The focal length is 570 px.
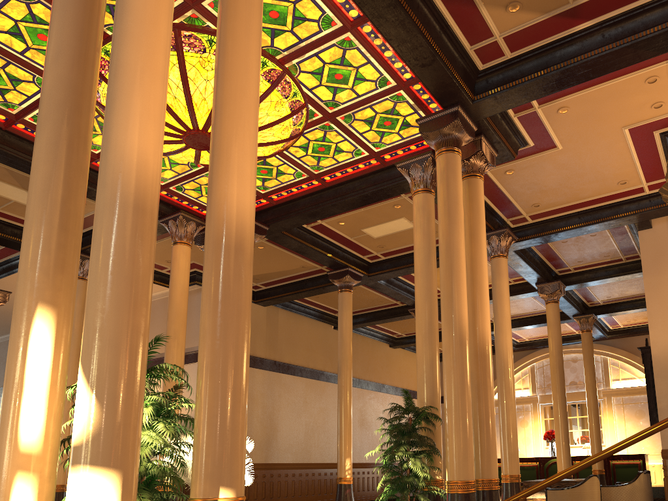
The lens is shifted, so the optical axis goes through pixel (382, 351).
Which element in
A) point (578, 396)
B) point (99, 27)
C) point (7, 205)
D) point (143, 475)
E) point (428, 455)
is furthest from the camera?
point (578, 396)

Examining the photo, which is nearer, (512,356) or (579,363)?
(512,356)

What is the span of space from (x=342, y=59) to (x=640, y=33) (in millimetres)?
3548

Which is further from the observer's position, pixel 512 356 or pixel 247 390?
pixel 512 356

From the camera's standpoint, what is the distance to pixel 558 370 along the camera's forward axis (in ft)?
48.5

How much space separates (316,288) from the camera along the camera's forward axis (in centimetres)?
1535

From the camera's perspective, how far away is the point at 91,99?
4.09 m

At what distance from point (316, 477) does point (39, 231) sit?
1507cm

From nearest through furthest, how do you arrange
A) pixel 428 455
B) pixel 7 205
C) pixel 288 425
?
pixel 428 455
pixel 7 205
pixel 288 425

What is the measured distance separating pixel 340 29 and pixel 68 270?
15.2 feet

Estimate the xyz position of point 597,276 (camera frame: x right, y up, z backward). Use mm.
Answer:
(5802, 2008, -15130)

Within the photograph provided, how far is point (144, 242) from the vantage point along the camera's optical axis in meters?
3.32

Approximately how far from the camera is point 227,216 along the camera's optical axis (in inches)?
158

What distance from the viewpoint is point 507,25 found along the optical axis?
673 centimetres

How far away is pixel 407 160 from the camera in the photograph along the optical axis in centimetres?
898

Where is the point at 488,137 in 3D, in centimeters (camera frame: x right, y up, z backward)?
(160, 320, -846)

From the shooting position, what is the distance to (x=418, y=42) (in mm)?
6543

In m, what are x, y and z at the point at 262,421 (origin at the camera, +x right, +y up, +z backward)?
(-3.30, -2.01, -16.24)

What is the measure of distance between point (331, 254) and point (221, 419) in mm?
9772

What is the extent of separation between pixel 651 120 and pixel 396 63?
414 cm

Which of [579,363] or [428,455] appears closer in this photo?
[428,455]

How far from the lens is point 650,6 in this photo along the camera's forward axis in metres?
6.44

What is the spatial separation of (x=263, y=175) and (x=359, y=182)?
1.68 m
